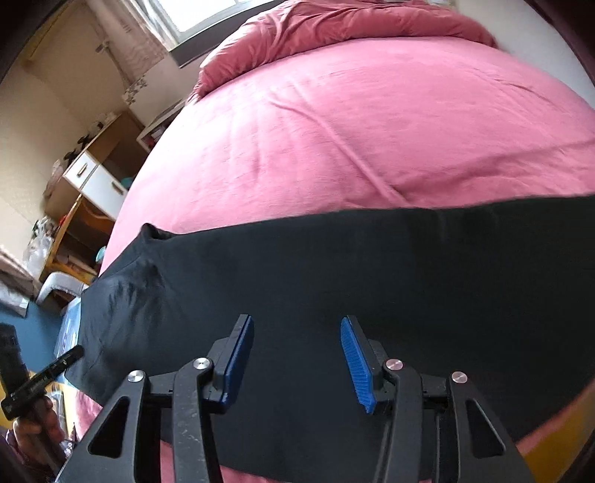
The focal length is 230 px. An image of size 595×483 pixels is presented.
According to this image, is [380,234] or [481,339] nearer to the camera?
[481,339]

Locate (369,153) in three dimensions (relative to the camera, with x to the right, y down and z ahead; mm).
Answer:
(77, -111, 214)

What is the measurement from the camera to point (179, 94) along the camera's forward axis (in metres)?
1.253

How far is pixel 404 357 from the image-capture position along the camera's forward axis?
0.408 ft

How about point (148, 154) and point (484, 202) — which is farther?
point (148, 154)

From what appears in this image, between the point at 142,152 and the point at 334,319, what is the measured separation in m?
2.187

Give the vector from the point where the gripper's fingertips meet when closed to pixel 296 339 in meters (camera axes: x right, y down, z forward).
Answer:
(-0.001, 0.021, 0.028)

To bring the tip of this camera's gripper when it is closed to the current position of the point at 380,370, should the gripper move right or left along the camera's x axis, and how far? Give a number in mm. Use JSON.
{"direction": "right", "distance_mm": 30}

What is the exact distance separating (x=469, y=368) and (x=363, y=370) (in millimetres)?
94

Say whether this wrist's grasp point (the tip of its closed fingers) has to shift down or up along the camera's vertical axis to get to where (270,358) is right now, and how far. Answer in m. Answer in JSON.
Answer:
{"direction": "down", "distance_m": 0.036}

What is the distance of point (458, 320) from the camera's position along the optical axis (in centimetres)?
12.3

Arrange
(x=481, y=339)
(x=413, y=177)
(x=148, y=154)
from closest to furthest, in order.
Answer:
(x=481, y=339) → (x=413, y=177) → (x=148, y=154)

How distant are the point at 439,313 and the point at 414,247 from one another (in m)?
0.052

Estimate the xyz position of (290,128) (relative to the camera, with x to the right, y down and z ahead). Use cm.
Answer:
(-0.8, -19.0, 29.6)

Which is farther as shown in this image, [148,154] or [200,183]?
[148,154]

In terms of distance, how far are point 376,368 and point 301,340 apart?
0.285 ft

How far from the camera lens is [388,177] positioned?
0.190 meters

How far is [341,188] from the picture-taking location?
0.203 m

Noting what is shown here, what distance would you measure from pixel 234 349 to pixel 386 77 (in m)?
0.481

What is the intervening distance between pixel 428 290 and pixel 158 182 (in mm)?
513

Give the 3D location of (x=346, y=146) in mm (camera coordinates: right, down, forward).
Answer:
(57, -125, 230)

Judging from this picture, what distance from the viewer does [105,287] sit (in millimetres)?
267

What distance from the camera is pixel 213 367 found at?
74 millimetres

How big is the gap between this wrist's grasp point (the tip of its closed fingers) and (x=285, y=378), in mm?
50

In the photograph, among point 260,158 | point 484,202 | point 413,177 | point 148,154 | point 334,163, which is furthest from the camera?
point 148,154

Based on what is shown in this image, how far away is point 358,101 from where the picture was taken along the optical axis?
0.917 feet

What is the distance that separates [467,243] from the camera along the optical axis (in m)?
0.138
